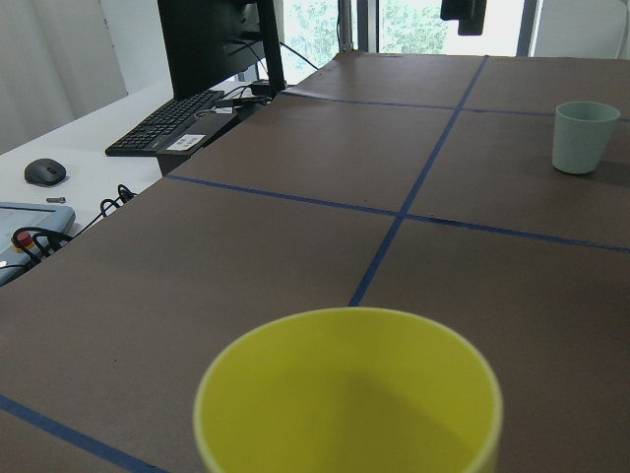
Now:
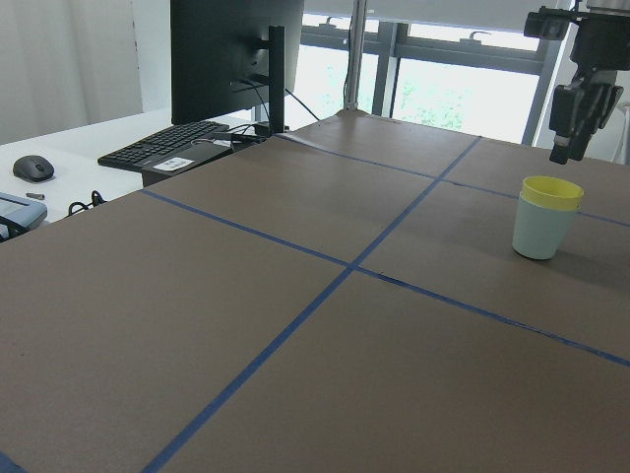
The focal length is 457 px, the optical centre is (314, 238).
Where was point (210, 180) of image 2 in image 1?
[231, 153]
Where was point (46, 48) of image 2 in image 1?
[14, 44]
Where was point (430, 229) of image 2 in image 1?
[466, 162]
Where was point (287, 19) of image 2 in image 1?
out of view
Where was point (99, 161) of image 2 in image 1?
[107, 152]
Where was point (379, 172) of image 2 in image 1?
[397, 113]
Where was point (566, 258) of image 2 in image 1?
[609, 168]
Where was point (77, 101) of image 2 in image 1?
[57, 93]
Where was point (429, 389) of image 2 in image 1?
[515, 322]
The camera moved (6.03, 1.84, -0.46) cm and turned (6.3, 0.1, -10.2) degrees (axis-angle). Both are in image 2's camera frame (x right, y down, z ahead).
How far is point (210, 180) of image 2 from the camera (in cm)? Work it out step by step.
Same point in image 1: (231, 153)
Lens distortion: small
Corrected for the turn = (231, 153) rotated by (-6.3, -0.1, 10.2) degrees = (243, 191)
Disparity in x = 243 - 210 = 33 px
Pixels from centre = 243 - 314 = -71 px
Depth = (focal length · move right - pixels from centre · move ahead) / disparity = (457 · 6.03 - (-71) · (-0.46)) / 33 = (2755.71 - 32.66) / 33 = 2723.05 / 33 = 82.5 cm
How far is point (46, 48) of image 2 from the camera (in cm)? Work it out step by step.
Same point in image 1: (14, 44)
Lens distortion: small
Corrected for the turn = (14, 44) rotated by (-6.3, -0.1, 10.2) degrees = (59, 53)
Disparity in x = 59 - 46 = 13 px
Pixels from centre = 59 - 314 = -255 px
Depth = (focal length · move right - pixels from centre · move ahead) / disparity = (457 · 6.03 - (-255) · (-0.46)) / 13 = (2755.71 - 117.3) / 13 = 2638.41 / 13 = 203.0 cm
